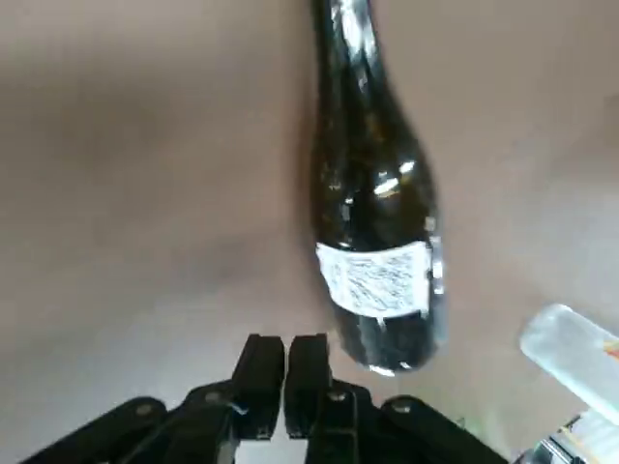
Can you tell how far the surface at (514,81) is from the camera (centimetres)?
It's 30.4 cm away.
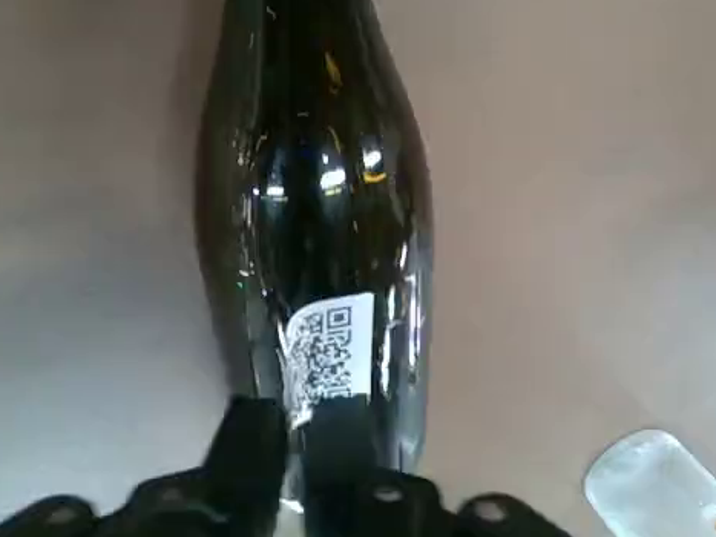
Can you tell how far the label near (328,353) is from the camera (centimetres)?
It's 19.2 cm away.
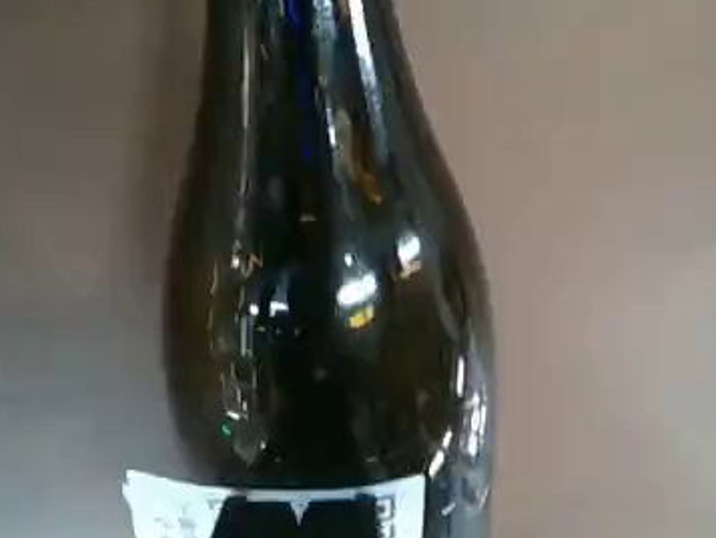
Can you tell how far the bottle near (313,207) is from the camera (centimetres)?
It's 15.8 cm away.
